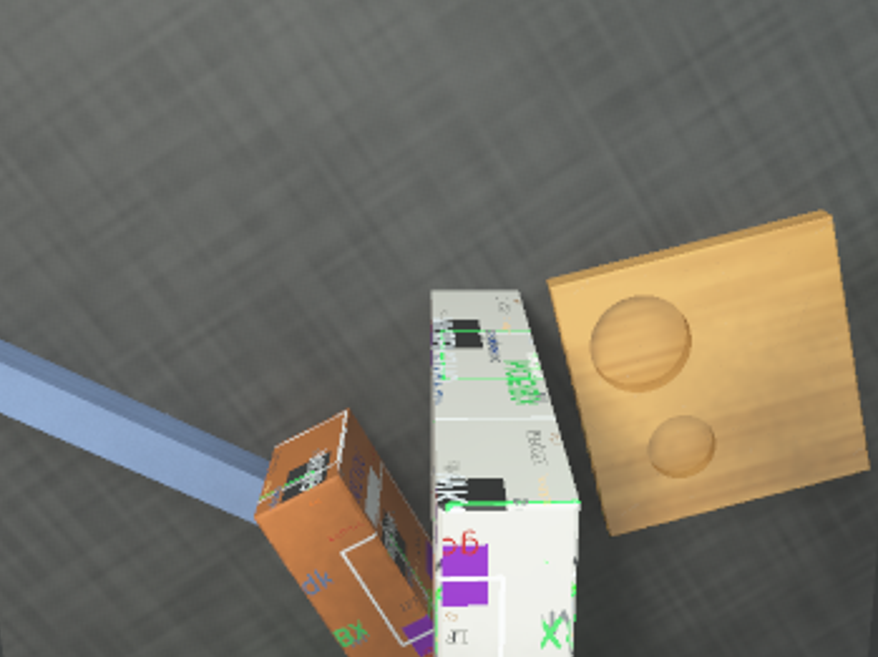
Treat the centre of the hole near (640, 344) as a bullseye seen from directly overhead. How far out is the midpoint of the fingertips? Approximately 2.6 in
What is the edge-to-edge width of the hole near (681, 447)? Approximately 0.7 in
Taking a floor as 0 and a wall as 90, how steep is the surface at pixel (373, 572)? Approximately 0°
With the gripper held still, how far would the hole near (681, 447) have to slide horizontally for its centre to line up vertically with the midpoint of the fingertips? Approximately 3.7 in
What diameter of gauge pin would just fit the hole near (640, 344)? Approximately 1.1 in
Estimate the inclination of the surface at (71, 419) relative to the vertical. Approximately 90°
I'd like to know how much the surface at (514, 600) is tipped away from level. Approximately 0°
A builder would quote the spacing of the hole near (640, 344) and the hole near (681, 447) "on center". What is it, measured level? Approximately 1.3 in
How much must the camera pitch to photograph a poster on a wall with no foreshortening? Approximately 71°
